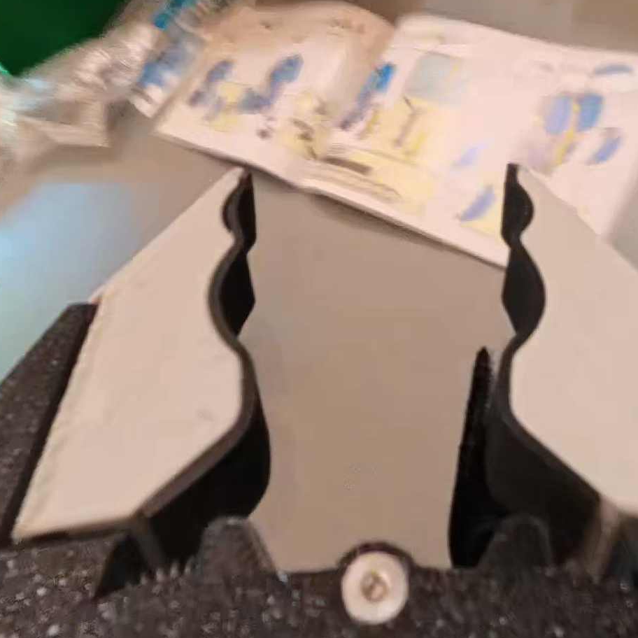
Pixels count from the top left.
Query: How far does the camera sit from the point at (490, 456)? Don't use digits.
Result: Seventy-eight millimetres
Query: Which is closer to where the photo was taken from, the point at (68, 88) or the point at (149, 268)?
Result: The point at (149, 268)
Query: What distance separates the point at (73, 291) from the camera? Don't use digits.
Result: Four hundred forty-seven millimetres
